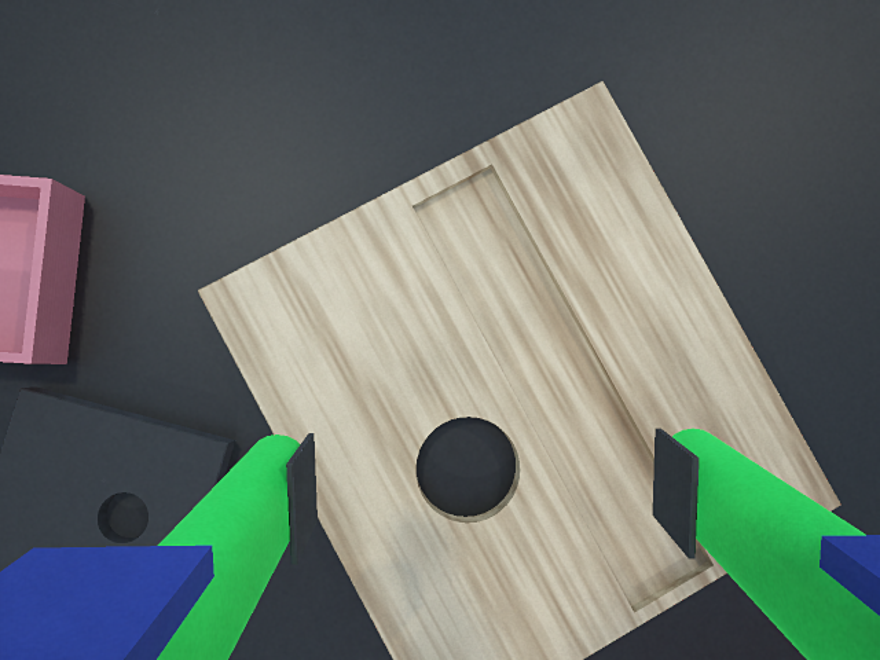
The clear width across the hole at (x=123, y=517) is 0.7 inches.
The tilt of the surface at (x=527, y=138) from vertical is 90 degrees.
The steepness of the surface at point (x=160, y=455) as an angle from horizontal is 0 degrees.
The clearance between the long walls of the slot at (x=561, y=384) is 1.4 inches.
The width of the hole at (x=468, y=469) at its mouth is 1.5 inches.
